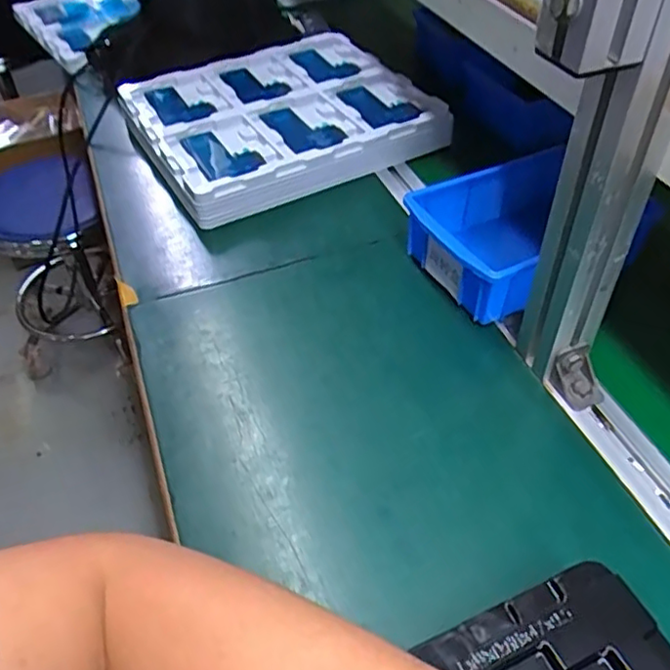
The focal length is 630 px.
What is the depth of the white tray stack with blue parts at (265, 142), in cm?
77.7
